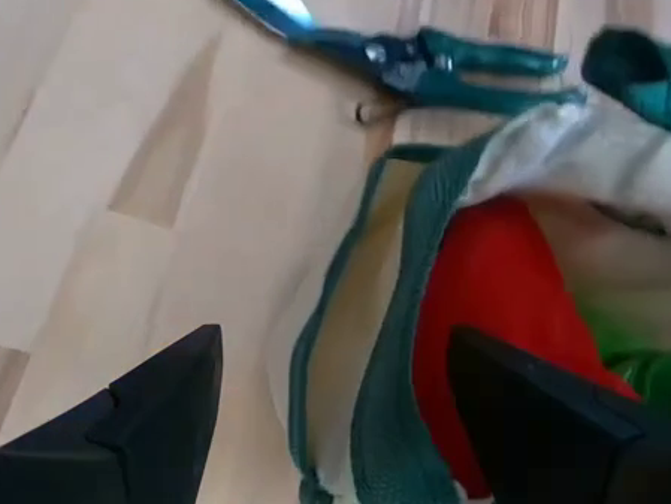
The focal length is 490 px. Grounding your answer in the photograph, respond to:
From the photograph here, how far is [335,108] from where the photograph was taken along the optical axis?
0.854 feet

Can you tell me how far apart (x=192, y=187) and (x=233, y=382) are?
0.09 meters

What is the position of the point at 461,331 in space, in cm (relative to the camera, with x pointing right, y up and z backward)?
(2.6, -1.7, -10.3)

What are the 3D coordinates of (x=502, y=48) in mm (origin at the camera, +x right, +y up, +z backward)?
(95, 117, -287)

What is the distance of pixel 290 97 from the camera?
25.6cm

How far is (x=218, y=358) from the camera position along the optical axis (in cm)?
9.9

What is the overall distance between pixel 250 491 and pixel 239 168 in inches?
5.81

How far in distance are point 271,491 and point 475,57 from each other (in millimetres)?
249

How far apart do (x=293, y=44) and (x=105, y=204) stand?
0.13m

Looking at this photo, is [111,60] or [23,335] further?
[111,60]

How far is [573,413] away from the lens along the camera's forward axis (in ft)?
0.22

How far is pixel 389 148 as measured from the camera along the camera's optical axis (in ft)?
0.85

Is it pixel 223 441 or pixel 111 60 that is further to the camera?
pixel 111 60

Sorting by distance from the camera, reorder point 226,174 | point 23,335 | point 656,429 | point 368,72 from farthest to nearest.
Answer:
1. point 368,72
2. point 226,174
3. point 23,335
4. point 656,429

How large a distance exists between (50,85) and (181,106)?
63 millimetres

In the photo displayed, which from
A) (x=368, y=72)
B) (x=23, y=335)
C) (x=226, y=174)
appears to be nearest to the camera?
(x=23, y=335)

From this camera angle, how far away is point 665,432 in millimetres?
63

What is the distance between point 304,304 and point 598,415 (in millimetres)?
167

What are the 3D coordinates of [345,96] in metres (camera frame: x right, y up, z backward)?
(0.005, 0.084, -0.264)

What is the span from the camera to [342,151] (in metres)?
0.25

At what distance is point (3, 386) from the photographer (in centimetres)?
18.6

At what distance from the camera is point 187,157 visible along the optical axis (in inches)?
9.15

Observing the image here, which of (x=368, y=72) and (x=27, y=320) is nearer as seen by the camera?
(x=27, y=320)
